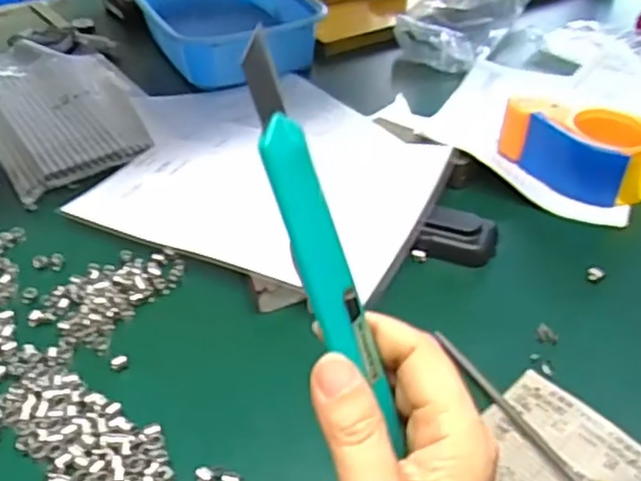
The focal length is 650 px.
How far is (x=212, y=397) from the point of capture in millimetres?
441

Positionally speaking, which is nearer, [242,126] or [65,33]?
[242,126]

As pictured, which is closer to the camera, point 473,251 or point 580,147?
point 473,251

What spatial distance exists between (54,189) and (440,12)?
63.3 cm

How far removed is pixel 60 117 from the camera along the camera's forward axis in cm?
73.6

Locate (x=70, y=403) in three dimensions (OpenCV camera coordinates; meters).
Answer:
(-0.166, 0.108, 0.432)

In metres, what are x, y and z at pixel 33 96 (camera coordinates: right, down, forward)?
(-0.346, -0.173, 0.786)

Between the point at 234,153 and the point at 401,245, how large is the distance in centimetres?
24.5

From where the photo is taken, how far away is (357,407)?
0.212 meters

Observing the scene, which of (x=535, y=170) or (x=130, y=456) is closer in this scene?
(x=130, y=456)

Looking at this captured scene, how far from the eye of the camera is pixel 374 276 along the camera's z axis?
50.3 cm

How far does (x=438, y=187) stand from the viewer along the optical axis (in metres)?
0.576

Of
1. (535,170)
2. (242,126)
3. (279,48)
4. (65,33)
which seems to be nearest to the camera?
(535,170)

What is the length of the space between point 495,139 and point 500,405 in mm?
357

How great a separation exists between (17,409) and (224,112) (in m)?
0.455

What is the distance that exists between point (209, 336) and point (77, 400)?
102mm

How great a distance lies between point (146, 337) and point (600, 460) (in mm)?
321

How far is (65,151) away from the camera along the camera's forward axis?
68.0 centimetres

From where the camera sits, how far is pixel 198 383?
0.452m

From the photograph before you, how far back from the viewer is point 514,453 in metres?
0.395

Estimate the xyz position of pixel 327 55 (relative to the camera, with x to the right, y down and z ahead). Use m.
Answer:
(0.010, -0.259, 0.913)

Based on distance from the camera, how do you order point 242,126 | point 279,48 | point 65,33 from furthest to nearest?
point 65,33 → point 279,48 → point 242,126

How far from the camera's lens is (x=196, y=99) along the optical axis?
0.820 meters
